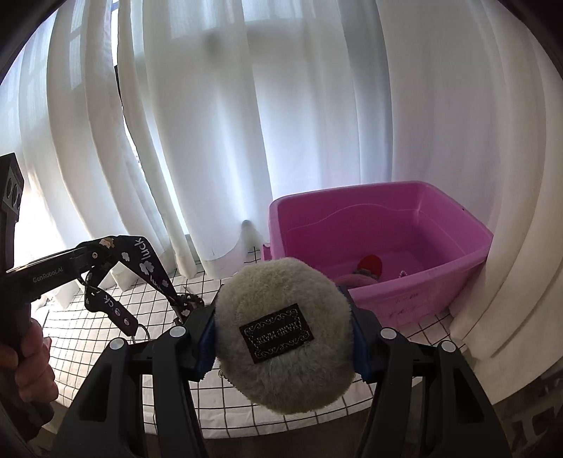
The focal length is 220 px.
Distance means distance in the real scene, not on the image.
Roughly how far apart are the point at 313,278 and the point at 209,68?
0.424 metres

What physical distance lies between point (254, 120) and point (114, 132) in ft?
0.992

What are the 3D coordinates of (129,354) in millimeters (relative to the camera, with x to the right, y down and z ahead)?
(-60, 44, 60)

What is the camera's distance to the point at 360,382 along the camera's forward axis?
0.901 ft

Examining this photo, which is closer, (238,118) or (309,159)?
(238,118)

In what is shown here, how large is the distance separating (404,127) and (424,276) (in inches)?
12.64

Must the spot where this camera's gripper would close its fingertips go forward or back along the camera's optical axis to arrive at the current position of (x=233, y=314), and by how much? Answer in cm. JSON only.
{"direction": "back", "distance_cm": 4.4}

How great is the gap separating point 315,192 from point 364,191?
0.102 m

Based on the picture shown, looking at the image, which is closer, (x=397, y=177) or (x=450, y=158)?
(x=450, y=158)

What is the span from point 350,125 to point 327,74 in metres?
0.109

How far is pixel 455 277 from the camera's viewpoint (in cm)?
23.5

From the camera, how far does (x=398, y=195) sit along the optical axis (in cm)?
40.6

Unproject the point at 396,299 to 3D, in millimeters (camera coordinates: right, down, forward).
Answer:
(136, 71, 227)

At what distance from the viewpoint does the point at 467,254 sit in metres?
0.285

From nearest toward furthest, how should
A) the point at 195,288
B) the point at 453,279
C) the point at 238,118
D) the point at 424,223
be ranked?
the point at 453,279
the point at 238,118
the point at 424,223
the point at 195,288

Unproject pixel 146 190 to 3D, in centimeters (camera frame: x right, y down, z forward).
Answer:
(-31.9, -11.7, 43.0)

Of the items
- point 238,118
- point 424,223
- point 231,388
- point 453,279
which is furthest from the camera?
point 424,223

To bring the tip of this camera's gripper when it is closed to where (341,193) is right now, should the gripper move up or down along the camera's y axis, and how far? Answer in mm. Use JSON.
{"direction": "up", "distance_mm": 125}

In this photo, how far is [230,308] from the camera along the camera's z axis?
87 millimetres

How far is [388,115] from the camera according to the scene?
1.275ft

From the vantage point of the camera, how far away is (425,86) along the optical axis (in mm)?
260

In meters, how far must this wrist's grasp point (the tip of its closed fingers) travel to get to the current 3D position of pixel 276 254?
0.138

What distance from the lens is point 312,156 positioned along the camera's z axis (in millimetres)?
429

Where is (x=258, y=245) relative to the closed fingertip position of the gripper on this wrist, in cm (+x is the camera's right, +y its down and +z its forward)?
(-6.3, -2.3, 43.2)

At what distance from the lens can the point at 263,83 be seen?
33.0 cm

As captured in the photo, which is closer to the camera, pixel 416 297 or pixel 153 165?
pixel 416 297

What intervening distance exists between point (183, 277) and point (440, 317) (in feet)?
2.002
